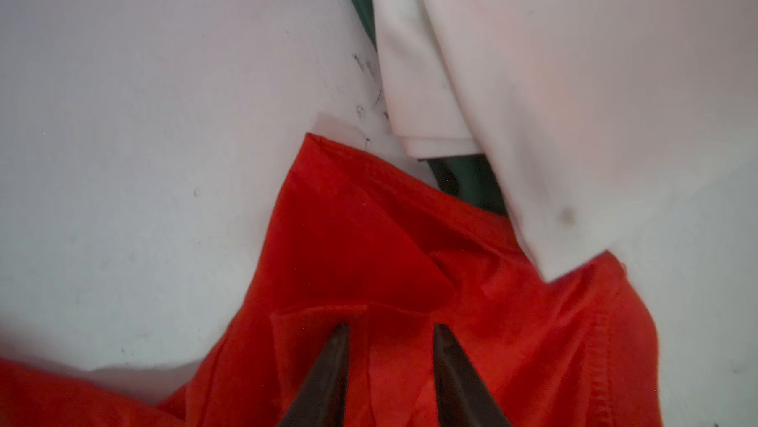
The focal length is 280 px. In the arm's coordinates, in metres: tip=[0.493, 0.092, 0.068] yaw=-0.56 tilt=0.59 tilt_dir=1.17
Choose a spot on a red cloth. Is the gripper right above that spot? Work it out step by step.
Red cloth: pixel (413, 254)
Spot straight below the gripper: (397, 294)
Offset right in the image ≈ 0.008 m
Offset up in the image ≈ 0.021 m
Image right, in the arm's axes = (cos(yaw), sin(yaw)) = (cos(-0.56), sin(-0.56)) = (0.847, -0.531)
Image up, in the arm's axes = (-sin(yaw), cos(yaw)) = (0.531, 0.847)
Move = offset right * image right + offset up * image up = 0.008 * (0.847, -0.531) + 0.021 * (0.531, 0.847) = (0.018, 0.014) m
New position = tip + move = (0.493, 0.092) + (0.018, 0.014) = (0.511, 0.106) m
Length of the move = sqrt(0.018^2 + 0.014^2) = 0.023 m
Lined up (within 0.02 m)? 0.023 >= 0.02, so no
